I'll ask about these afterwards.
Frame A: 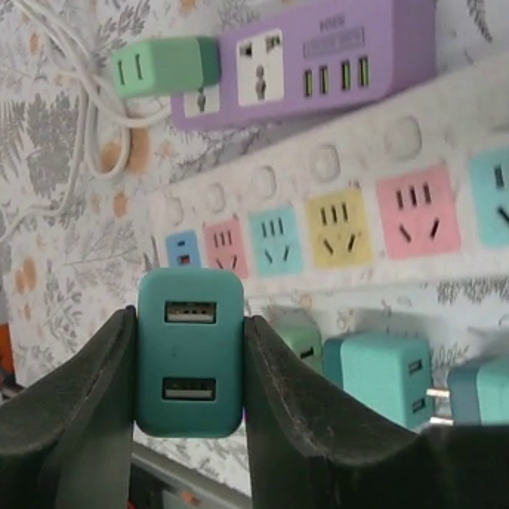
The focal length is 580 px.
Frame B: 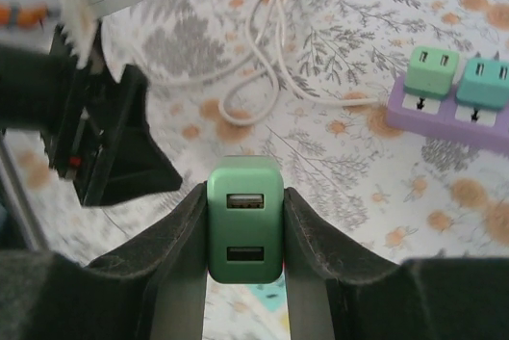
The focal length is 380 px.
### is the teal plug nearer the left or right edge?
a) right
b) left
a

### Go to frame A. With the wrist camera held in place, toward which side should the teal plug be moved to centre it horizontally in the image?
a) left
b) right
b

